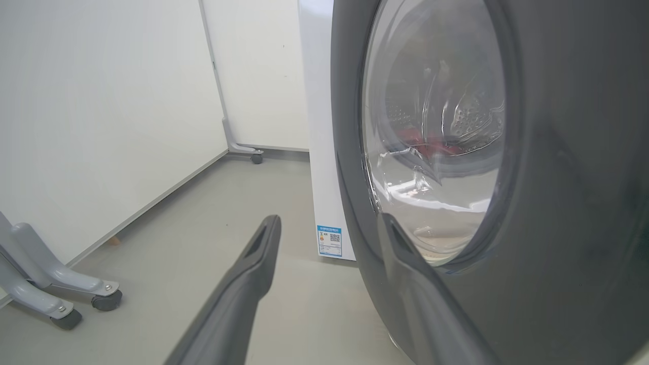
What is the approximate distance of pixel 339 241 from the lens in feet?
2.151

